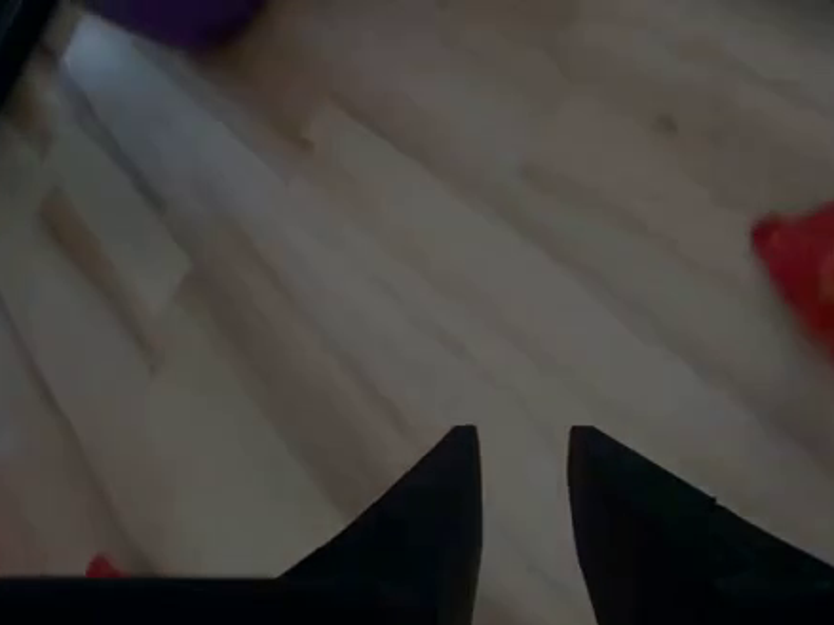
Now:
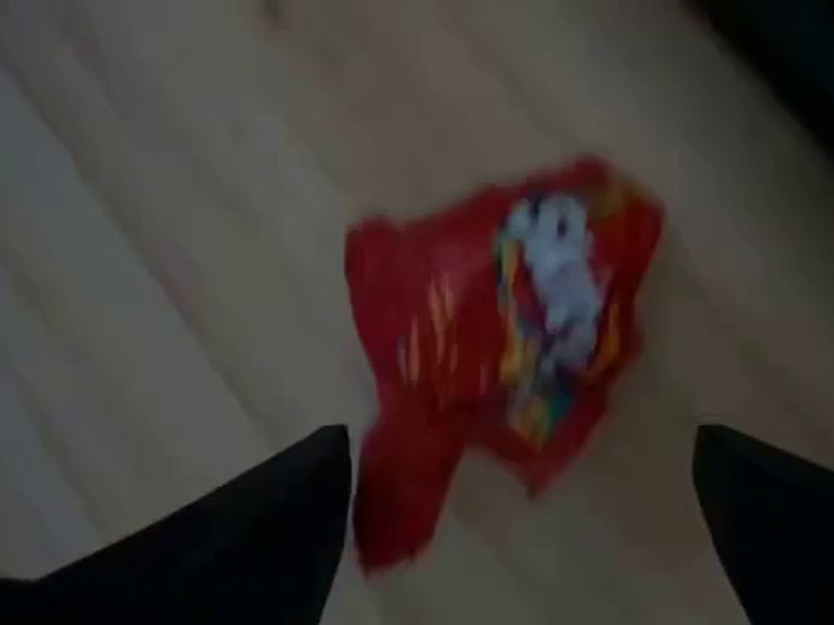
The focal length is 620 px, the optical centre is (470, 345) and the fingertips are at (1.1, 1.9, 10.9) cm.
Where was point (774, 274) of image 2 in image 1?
out of view
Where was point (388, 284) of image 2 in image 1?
[795, 250]
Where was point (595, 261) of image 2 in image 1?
out of view
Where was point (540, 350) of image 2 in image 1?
out of view
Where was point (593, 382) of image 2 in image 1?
out of view
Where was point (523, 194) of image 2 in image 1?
out of view
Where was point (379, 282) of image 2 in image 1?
[787, 250]
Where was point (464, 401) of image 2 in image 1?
out of view
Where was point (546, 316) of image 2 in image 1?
out of view
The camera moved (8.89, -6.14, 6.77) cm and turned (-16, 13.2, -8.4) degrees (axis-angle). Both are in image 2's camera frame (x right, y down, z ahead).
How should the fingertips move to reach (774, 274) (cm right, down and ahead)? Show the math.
Same point in image 1: out of view, so can't triangulate
Estimated depth ≈ 12.1 cm
Right of the camera = (x - centre x) * depth / focal length = (774 - 470) * 12.1 / 620 = 5.9 cm
Down from the camera = (y - centre y) * depth / focal length = (274 - 345) * 12.1 / 620 = -1.4 cm
From the fingertips = (right, down, depth) - fingertips = (5.9, -1.4, 12.1) - (1.1, 1.9, 10.9) = (4.8, -3.3, 1.2) cm
Is that point where the fingertips would close? no
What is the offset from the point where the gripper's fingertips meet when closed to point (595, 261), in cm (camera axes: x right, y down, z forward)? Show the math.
Same point in image 1: out of view, so can't triangulate
Estimated depth ≈ 11.8 cm
Right of the camera = (x - centre x) * depth / focal length = (595 - 470) * 11.8 / 620 = 2.4 cm
Down from the camera = (y - centre y) * depth / focal length = (261 - 345) * 11.8 / 620 = -1.6 cm
From the fingertips = (right, down, depth) - fingertips = (2.4, -1.6, 11.8) - (1.1, 1.9, 10.9) = (1.3, -3.5, 0.9) cm
Is that point where the fingertips would close? no
